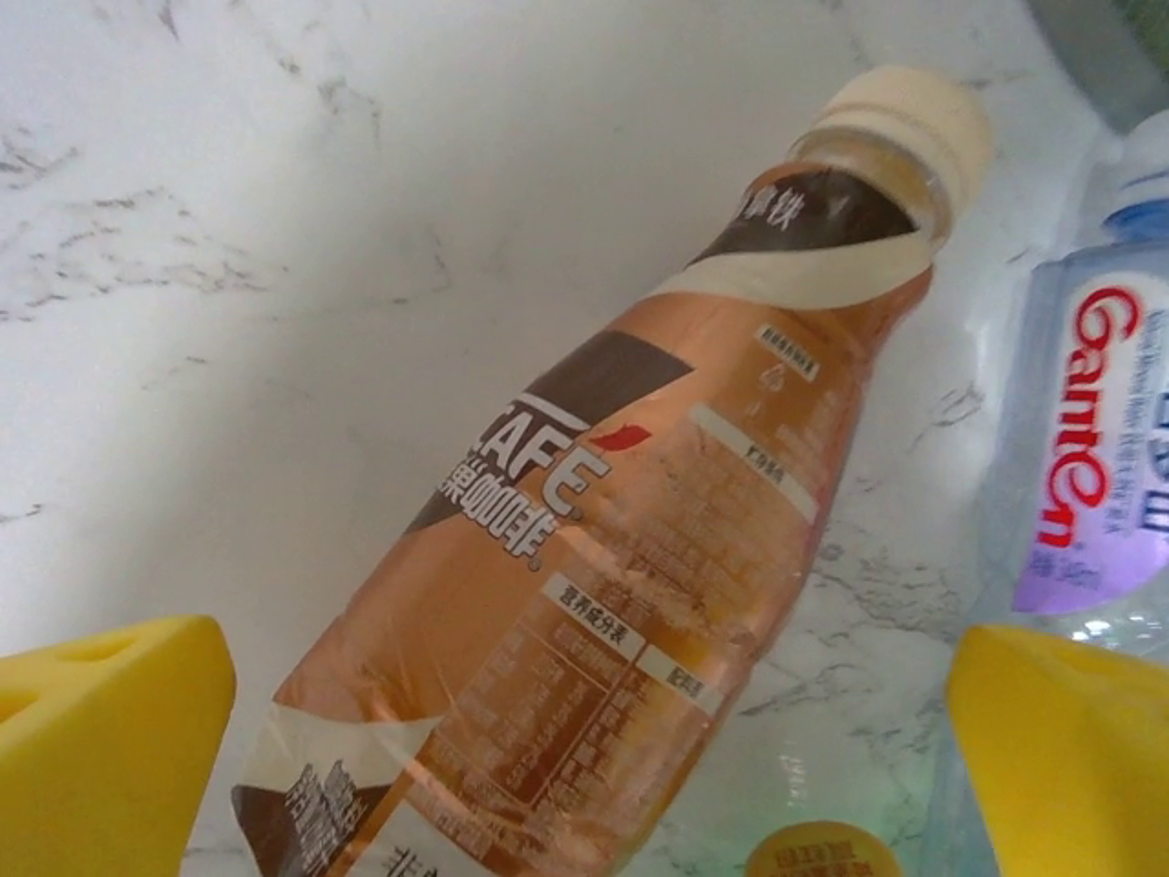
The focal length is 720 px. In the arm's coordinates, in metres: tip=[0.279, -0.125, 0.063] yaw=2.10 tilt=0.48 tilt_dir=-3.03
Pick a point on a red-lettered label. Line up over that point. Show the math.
Red-lettered label: pixel (1096, 439)
Going straight down, the gripper lands at: (589, 658)
Error right in the picture ≈ 0.097 m
Error up in the picture ≈ 0.027 m
Picture right, in the arm's axes = (cos(yaw), sin(yaw)) = (cos(2.10), sin(2.10)) = (-0.505, 0.863)
Picture up, in the arm's axes = (-sin(yaw), cos(yaw)) = (-0.863, -0.505)
Move = error right × picture right + error up × picture up = 0.097 × (-0.505, 0.863) + 0.027 × (-0.863, -0.505) = (-0.072, 0.070) m
Target = tip + move = (0.279, -0.125) + (-0.072, 0.070) = (0.207, -0.055) m
Distance to move = √((-0.072)² + 0.070²) = 0.100 m
Lined up already (within 0.02 m)? 0.100 ≥ 0.02, so no
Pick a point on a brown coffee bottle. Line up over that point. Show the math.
Brown coffee bottle: pixel (621, 549)
Going straight down, the gripper lands at: (589, 658)
Error right in the picture ≈ 0.005 m
Error up in the picture ≈ 0.014 m
Picture right, in the arm's axes = (cos(yaw), sin(yaw)) = (cos(2.10), sin(2.10)) = (-0.505, 0.863)
Picture up, in the arm's axes = (-sin(yaw), cos(yaw)) = (-0.863, -0.505)
Move = error right × picture right + error up × picture up = 0.005 × (-0.505, 0.863) + 0.014 × (-0.863, -0.505) = (-0.015, -0.003) m
Target = tip + move = (0.279, -0.125) + (-0.015, -0.003) = (0.264, -0.128) m
Distance to move = √((-0.015)² + (-0.003)²) = 0.015 m
Lined up already (within 0.02 m)? 0.015 < 0.02, so yes
